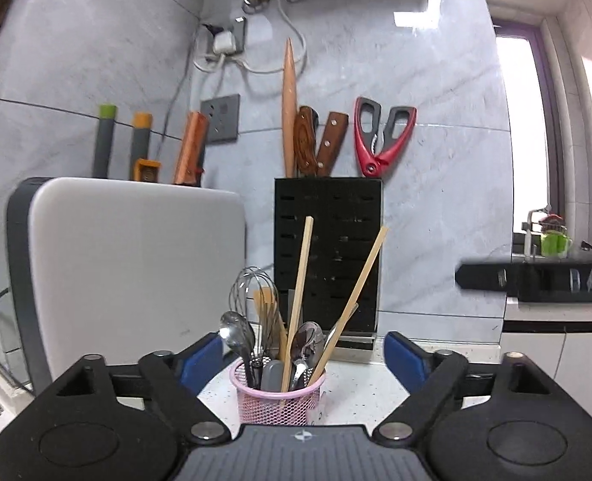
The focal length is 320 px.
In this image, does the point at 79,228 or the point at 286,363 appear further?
the point at 286,363

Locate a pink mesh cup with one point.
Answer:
[277,398]

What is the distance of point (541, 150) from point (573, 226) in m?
0.43

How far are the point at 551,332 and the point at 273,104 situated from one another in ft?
3.47

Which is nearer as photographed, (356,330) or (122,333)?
(122,333)

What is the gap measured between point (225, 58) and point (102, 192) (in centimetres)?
42.9

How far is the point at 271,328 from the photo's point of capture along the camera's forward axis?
0.31m

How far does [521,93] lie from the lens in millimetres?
1257

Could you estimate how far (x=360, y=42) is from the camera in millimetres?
468

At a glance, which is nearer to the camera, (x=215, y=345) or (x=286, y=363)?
(x=215, y=345)

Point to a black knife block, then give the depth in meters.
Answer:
[327,262], 0.461 meters

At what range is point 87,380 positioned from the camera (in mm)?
76

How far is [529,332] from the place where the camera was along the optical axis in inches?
31.29

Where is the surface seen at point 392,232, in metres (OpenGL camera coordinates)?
(0.148, 0.013, -0.479)

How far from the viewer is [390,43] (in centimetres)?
45.2

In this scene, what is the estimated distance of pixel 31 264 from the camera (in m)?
0.19

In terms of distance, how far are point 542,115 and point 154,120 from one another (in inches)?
69.96

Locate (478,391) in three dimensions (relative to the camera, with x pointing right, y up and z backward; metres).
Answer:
(0.058, -0.047, -0.081)

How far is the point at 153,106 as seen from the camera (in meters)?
0.49

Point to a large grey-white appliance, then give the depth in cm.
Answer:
[129, 275], 29.1 cm

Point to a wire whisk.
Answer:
[252, 290]
